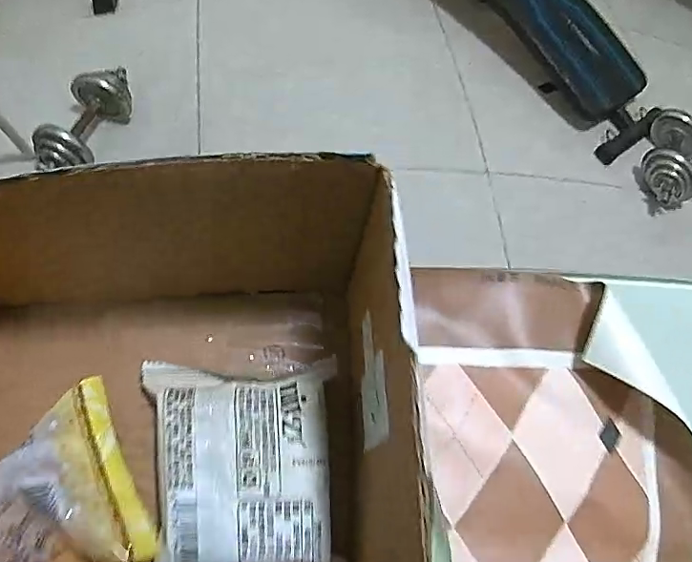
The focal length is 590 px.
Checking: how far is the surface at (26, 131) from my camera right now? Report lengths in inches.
Looks like 46.2 inches.
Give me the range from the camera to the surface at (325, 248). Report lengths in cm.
Around 23.5 centimeters.
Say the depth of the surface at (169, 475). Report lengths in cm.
Close to 21.7 centimeters.
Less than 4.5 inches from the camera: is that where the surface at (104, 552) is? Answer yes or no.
no
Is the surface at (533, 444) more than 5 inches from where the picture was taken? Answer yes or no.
yes
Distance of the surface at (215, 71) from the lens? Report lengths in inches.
About 49.9 inches from the camera.
